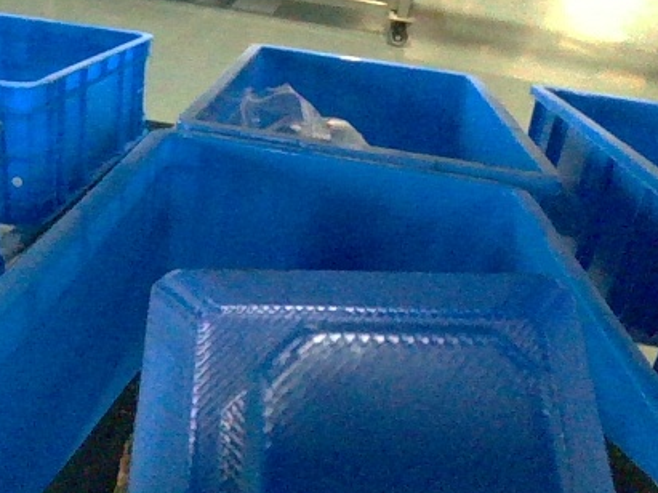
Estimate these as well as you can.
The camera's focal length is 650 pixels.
Prompt: Which of these two is further from the camera: the spot at pixel (591, 215), the spot at pixel (95, 458)?
Response: The spot at pixel (591, 215) is further away.

Prompt: Quick one: depth of the spot at pixel (141, 388)?
Response: Estimated at 69 mm.

Prompt: Report the depth value at the spot at pixel (199, 316).
Response: Depth: 66 mm.

Prompt: Would you say the spot at pixel (189, 114) lies more than 300 mm from where the camera is?
Response: yep

Prompt: From this vantage point, how far off is the spot at pixel (192, 261)?
Response: It's roughly 591 mm from the lens.

Prompt: What's the camera's distance to the spot at pixel (50, 261)?
Response: The spot at pixel (50, 261) sits about 328 mm away.

Prompt: Give an estimate of the distance between the spot at pixel (141, 388) and the spot at pixel (591, 215).
Response: Looks like 743 mm.

